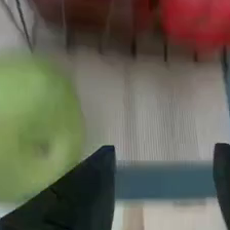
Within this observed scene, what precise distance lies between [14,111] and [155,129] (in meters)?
0.112

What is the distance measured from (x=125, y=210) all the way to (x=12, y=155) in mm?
91

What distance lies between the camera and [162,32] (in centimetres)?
22.9

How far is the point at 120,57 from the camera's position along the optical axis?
0.259m

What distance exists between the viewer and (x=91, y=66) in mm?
255

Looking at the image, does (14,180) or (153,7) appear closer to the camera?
(14,180)

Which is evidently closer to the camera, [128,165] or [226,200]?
[226,200]

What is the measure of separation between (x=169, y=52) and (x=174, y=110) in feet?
0.161

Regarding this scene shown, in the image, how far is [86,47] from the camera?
255 millimetres

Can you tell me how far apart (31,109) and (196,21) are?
0.390 ft

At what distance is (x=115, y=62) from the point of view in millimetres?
258

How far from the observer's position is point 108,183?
0.289 feet

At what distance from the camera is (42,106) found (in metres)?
0.164

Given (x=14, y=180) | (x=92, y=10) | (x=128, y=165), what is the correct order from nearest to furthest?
1. (x=14, y=180)
2. (x=92, y=10)
3. (x=128, y=165)

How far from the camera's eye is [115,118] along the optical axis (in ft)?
0.791

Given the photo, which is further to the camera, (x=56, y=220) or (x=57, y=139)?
(x=57, y=139)

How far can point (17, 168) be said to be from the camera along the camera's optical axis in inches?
6.25

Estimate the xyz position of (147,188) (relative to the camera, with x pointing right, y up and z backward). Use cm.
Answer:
(2.2, -4.9, -22.4)

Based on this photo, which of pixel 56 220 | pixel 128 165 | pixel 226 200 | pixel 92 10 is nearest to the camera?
pixel 56 220

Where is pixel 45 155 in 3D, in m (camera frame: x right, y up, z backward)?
(-0.034, -0.020, -0.165)

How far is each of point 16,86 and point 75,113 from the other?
32 mm

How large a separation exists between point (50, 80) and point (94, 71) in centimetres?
8.4

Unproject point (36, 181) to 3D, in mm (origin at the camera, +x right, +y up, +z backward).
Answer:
(-38, -32, -166)
